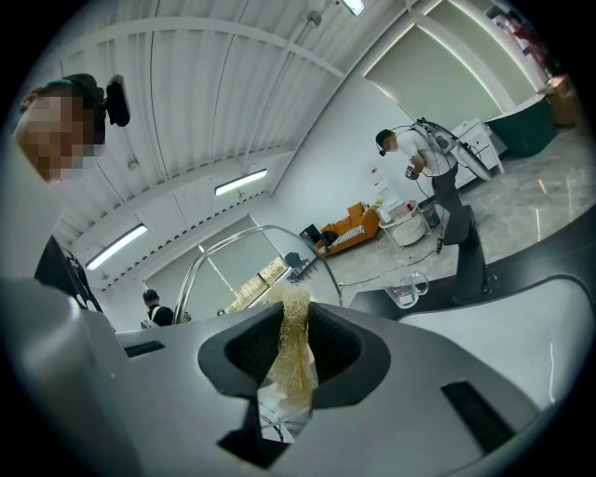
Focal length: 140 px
**What's the camera depth reading for point (x=189, y=174)?
a: 5.69 meters
b: 3.13 meters
c: 1.72 meters**
c

**Can you estimate how far point (x=189, y=174) is from point (x=308, y=172)?
a: 4.99 meters
b: 18.79 meters
c: 9.68 meters
d: 2.57 meters**
d

**Do you think point (x=198, y=215) or point (x=272, y=208) is closer to the camera?
a: point (x=272, y=208)
b: point (x=198, y=215)**
b

**how far point (x=323, y=253) from point (x=198, y=215)
a: 3.17 meters
b: 5.25 meters
c: 8.69 meters**
a

**Estimate the real-world distance between point (x=297, y=159) and point (x=272, y=208).
a: 3.13 meters
b: 1.77 meters**
b

**Depth of point (x=359, y=196) from the viewer?
a: 2.79 meters
b: 4.49 meters**
a

**Point (x=297, y=159) is less than 8 meters from camera, true?
a: Yes
b: No**
a

